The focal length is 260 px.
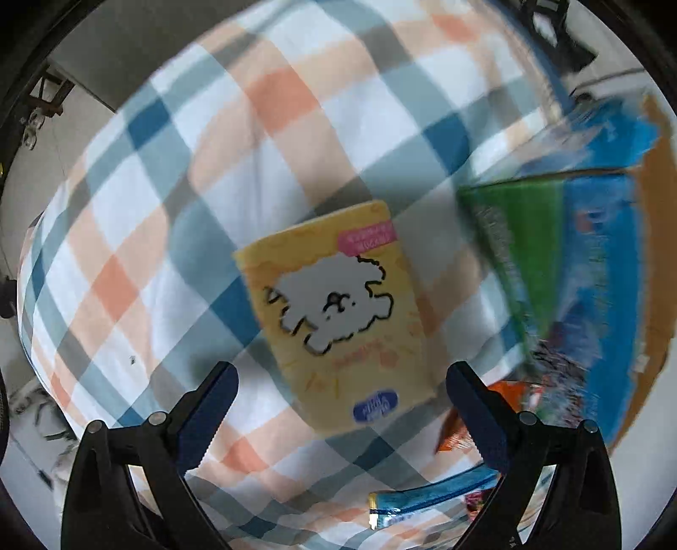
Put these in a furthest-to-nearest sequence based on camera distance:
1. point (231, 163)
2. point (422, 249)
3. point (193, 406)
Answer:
1. point (422, 249)
2. point (231, 163)
3. point (193, 406)

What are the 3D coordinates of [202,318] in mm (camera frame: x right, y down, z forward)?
(-61, 15, 104)

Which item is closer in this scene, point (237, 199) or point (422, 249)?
point (237, 199)

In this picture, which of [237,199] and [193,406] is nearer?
[193,406]

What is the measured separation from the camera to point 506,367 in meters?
0.15

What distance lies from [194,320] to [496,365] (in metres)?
0.18

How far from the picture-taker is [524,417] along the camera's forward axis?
0.200 ft

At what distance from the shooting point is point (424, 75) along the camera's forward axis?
94 mm

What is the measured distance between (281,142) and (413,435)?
175mm

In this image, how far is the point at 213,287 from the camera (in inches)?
4.02

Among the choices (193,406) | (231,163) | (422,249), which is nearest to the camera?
(193,406)

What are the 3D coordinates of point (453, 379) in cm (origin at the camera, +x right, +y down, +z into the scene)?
(4.8, 4.0, 9.9)

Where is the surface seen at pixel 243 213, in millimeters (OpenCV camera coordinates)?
(-39, -29, 98)

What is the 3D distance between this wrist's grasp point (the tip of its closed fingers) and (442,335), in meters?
0.06

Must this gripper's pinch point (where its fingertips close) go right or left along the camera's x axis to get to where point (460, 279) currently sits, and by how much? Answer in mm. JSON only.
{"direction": "right", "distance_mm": 63}

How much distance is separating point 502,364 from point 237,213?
0.18 m

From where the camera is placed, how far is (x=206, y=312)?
10.4cm

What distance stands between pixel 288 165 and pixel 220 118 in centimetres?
3.9

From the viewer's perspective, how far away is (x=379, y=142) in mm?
101

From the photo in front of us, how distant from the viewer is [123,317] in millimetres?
95

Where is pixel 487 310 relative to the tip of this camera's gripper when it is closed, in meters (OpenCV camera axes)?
(0.085, -0.020, 0.003)

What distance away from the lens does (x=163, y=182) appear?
86 millimetres

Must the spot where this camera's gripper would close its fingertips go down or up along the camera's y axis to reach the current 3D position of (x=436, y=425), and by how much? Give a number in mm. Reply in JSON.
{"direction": "down", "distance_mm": 55}

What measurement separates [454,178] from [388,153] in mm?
36

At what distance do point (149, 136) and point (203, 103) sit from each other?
3.0 cm

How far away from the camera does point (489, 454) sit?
6.2cm

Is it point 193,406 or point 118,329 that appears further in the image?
point 118,329
